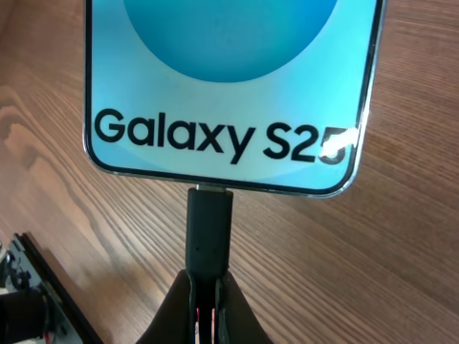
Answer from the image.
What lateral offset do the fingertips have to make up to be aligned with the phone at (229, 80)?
Right: 0.6 centimeters.
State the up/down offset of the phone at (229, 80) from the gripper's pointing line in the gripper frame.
Up: 6.0 centimeters.
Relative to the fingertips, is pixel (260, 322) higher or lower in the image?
Lower.
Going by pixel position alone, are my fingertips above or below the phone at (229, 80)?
Below.
